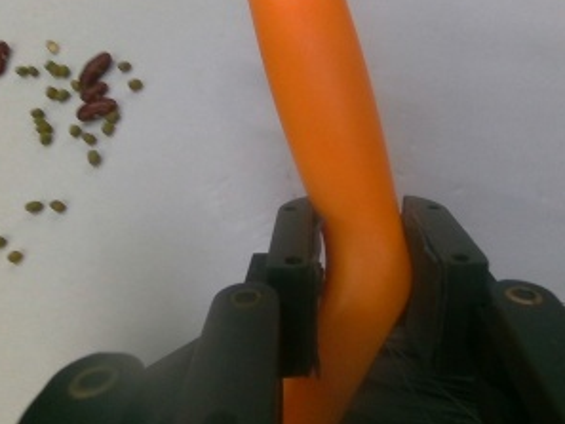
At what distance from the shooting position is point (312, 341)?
76 mm

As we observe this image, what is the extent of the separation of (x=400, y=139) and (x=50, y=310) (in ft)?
0.45

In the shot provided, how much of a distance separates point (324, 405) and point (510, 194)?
0.09m

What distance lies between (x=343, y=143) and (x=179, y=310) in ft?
0.28

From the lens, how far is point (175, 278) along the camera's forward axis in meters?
0.14

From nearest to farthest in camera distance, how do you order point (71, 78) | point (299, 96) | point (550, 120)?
point (299, 96) → point (550, 120) → point (71, 78)

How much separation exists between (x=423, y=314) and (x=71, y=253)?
0.423 ft

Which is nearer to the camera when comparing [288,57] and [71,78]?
[288,57]

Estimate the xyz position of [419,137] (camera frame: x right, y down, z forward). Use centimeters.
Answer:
(4.9, -2.6, 14.3)

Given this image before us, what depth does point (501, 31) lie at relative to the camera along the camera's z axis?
151mm

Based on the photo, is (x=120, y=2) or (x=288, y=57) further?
(x=120, y=2)

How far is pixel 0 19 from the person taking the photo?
21.1 cm

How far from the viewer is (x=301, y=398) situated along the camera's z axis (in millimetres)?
81

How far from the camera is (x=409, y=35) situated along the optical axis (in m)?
0.16

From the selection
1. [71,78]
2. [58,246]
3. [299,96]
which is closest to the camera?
[299,96]

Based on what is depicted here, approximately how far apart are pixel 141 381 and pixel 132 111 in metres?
0.14

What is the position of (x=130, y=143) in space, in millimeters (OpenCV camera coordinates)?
(-59, -27, 168)

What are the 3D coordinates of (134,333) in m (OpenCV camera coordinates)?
(-0.048, 0.040, 0.141)

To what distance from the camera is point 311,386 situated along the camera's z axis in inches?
3.21

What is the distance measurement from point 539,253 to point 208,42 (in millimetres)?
151

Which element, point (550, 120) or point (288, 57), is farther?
point (550, 120)

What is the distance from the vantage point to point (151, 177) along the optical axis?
0.16 meters

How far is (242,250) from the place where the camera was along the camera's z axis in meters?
0.14
